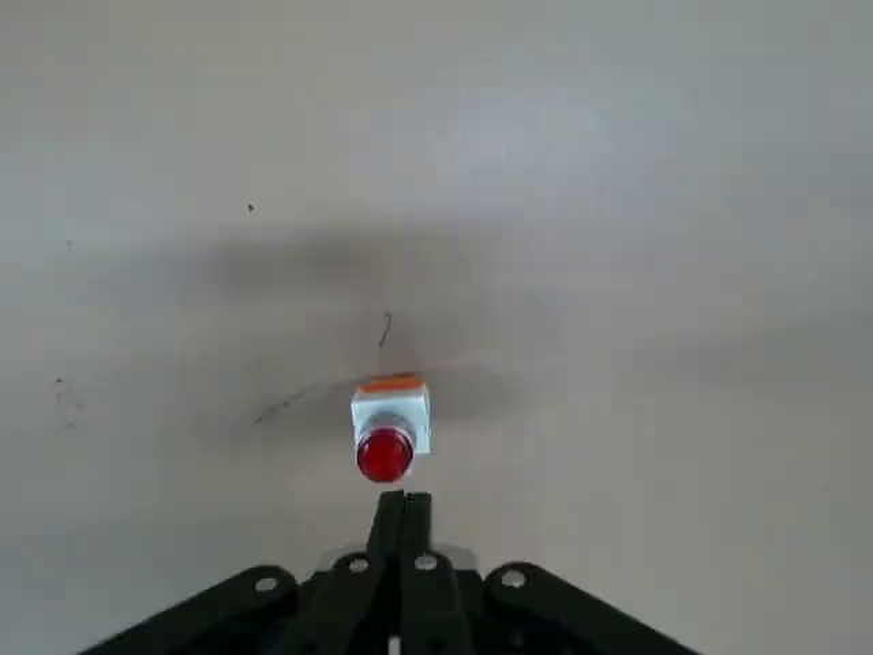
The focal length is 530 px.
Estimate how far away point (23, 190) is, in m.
0.278
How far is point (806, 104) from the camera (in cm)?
26.3
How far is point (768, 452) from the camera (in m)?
0.310
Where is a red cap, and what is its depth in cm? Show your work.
Position in the image: (386, 449)
Endpoints: (367, 475), (404, 434)
Size in the image = √((404 − 367)² + (475 − 434)²) = 55 px
Actual size ≈ 2.4 cm
Depth = focal length × actual size / size in the image = 530 × 2.4 / 55 = 23.1 cm
